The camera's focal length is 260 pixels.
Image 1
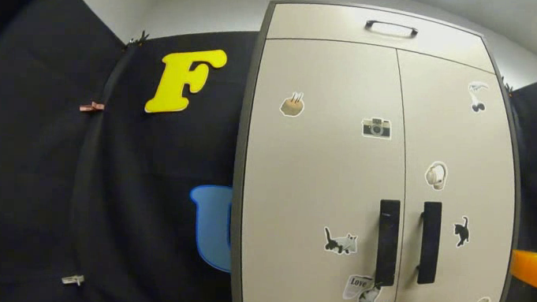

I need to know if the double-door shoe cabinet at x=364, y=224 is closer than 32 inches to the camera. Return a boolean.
True
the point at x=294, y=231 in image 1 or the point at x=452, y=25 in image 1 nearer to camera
point at x=294, y=231 in image 1
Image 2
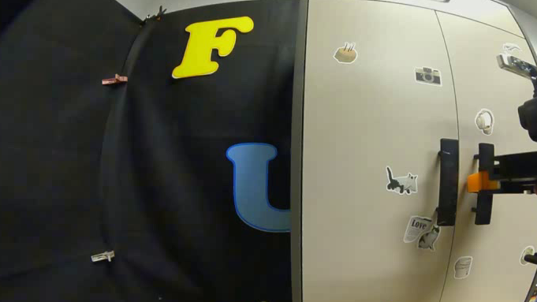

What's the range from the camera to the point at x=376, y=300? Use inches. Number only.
12.8
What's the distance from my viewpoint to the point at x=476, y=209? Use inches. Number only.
11.0
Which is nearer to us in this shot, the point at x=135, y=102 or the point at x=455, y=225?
point at x=455, y=225
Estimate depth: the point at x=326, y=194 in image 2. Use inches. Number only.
14.2
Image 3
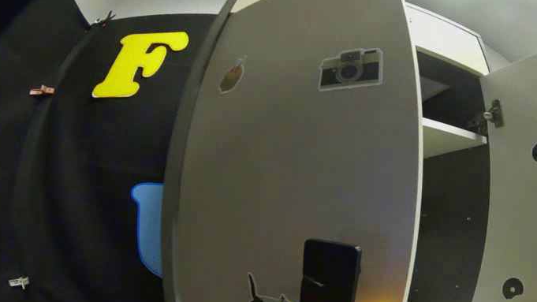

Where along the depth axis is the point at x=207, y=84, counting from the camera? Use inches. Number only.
12.0
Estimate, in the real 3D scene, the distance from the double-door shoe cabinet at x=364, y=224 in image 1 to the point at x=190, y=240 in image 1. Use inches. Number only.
23.4
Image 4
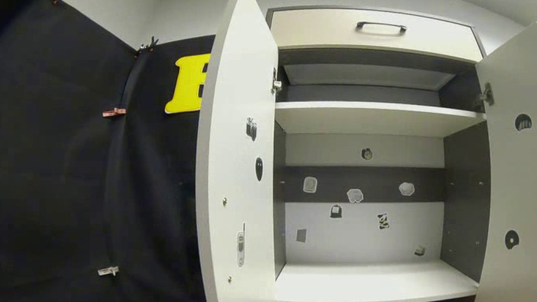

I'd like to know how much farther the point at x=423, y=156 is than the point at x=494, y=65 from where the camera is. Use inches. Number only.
13.3
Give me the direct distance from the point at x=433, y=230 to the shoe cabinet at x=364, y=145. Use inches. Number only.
15.1
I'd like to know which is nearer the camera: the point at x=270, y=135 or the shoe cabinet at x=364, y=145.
point at x=270, y=135
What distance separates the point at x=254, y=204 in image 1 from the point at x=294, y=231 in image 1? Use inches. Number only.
3.0
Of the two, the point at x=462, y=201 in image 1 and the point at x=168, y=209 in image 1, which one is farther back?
point at x=168, y=209 in image 1
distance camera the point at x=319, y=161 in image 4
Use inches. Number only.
29.2
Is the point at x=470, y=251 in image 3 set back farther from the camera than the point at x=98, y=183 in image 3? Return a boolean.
False
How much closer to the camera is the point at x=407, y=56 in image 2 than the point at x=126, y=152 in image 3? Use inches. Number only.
11.7
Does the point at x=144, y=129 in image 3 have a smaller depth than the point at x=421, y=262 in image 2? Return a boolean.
False
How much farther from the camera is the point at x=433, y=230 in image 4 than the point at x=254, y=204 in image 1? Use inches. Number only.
9.9
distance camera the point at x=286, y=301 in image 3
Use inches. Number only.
5.7
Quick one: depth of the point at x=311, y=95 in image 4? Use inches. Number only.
30.3
